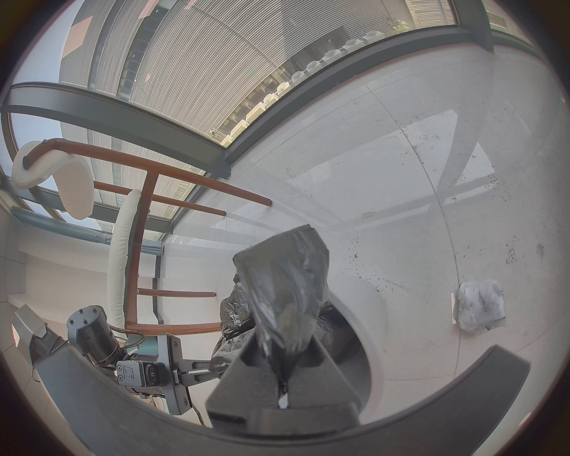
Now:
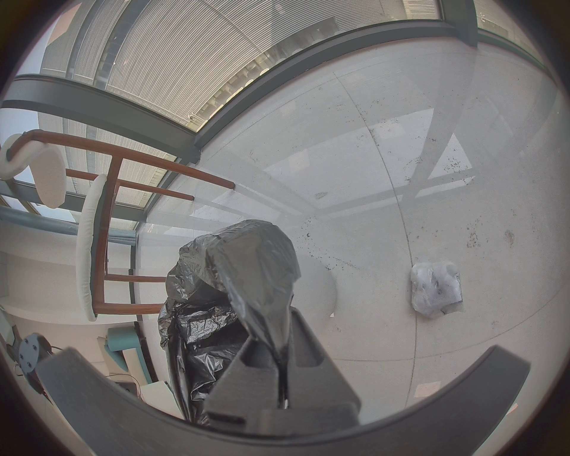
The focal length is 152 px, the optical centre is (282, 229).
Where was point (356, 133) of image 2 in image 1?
[400, 149]
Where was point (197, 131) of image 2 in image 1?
[226, 146]
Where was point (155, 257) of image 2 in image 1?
[181, 267]
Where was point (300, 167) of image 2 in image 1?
[344, 185]
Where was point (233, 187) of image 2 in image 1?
[270, 204]
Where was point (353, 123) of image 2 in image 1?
[395, 139]
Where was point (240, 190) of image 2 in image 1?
[277, 207]
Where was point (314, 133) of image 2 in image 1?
[355, 150]
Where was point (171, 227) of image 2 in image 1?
[200, 241]
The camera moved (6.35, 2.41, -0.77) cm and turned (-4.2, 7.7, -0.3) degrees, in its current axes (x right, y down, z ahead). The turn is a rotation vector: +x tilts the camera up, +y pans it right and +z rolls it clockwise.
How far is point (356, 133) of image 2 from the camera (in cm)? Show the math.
Match in image 1: (400, 149)
Lens distortion: too large to triangulate
Depth: about 32.3 cm
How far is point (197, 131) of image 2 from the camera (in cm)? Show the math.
Match in image 1: (226, 146)
Lens distortion: too large to triangulate
Depth: about 70.1 cm
